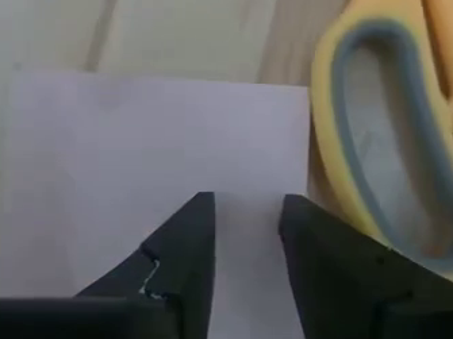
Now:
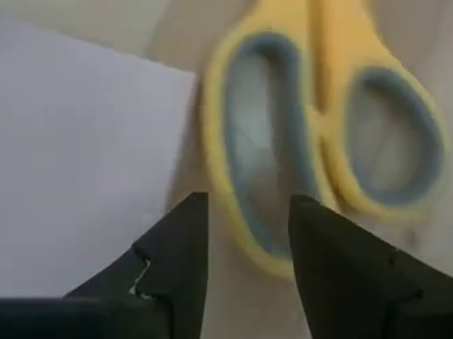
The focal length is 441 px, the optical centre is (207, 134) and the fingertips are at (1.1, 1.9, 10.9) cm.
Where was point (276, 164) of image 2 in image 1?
[407, 167]
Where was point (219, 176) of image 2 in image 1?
[342, 185]
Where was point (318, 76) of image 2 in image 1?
[438, 58]
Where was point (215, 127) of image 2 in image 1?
[329, 132]
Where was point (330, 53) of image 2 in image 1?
[448, 30]
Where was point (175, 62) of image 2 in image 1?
[288, 81]
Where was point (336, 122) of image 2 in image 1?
out of view
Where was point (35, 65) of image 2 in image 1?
[155, 111]
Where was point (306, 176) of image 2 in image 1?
[444, 174]
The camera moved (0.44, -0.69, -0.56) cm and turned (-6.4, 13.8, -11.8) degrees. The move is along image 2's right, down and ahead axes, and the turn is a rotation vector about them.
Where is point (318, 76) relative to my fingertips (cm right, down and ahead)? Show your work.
In image 1: (438, 58)
Lens distortion: small
Corrected for the turn = (438, 58) rotated by (6.4, -13.8, 11.8) degrees = (334, 51)
Disparity in y = 51 - 76 = -25 px
Pixels from centre = 51 - 134 = -83 px
Depth = (focal length * move down - pixels from centre * move ahead) / disparity = (441 * (-0.69) - (-83) * (-0.56)) / (-25) = (-304.29 - 46.48) / (-25) = -350.77 / (-25) = 14.0 cm
Right of the camera = (x - centre x) * depth / focal length = (318 - 207) * 14.0 / 441 = 3.5 cm
Down from the camera = (y - centre y) * depth / focal length = (76 - 134) * 14.0 / 441 = -1.8 cm
From the fingertips = (right, down, depth) - fingertips = (3.5, -1.8, 14.0) - (1.1, 1.9, 10.9) = (2.4, -3.7, 3.1) cm
If I closed now, would that point be between the fingertips? no
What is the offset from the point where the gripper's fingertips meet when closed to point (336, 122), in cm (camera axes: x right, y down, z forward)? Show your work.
In image 1: out of view, so can't triangulate
Depth by eye ≈ 12.8 cm
Right of the camera = (x - centre x) * depth / focal length = (336 - 207) * 12.8 / 441 = 3.7 cm
Down from the camera = (y - centre y) * depth / focal length = (122 - 134) * 12.8 / 441 = -0.3 cm
From the fingertips = (right, down, depth) - fingertips = (3.7, -0.3, 12.8) - (1.1, 1.9, 10.9) = (2.6, -2.2, 1.9) cm
If I closed now, would that point be between the fingertips? no
